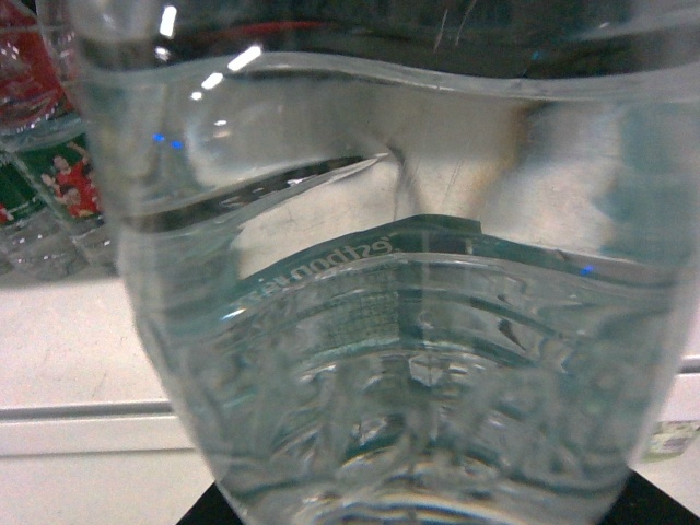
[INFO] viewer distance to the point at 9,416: 28.5 centimetres.
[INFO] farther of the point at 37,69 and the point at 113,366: The point at 113,366.
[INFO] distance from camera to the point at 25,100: 25.2 centimetres.
